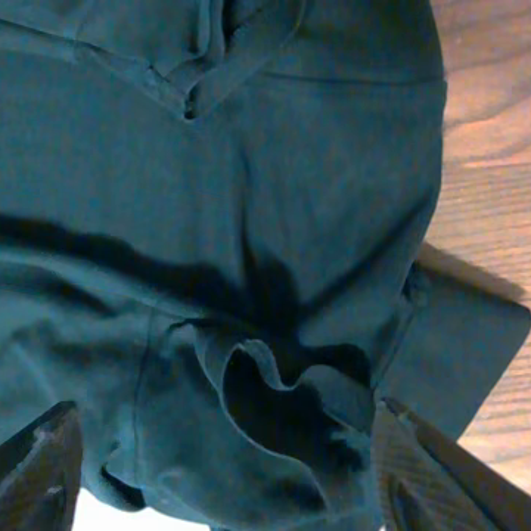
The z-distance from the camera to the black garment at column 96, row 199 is 26.2 centimetres.
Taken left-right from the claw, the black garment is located 7.1 centimetres to the left.
